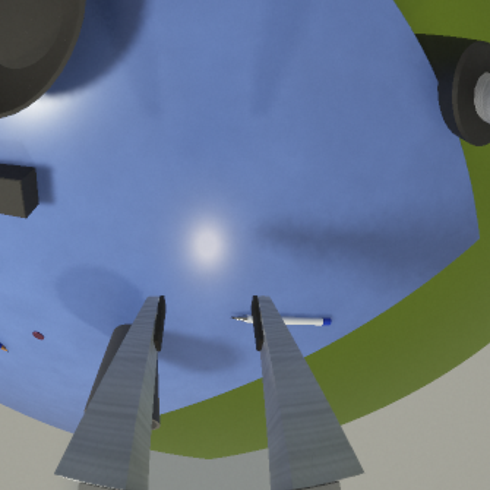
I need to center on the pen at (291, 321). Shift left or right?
right
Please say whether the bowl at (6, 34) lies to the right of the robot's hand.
no
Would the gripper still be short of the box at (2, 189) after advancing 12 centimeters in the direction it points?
no
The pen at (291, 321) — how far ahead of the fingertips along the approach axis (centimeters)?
roughly 7.7 centimeters
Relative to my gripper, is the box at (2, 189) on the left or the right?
left
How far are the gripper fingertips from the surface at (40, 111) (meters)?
roughly 0.170 meters
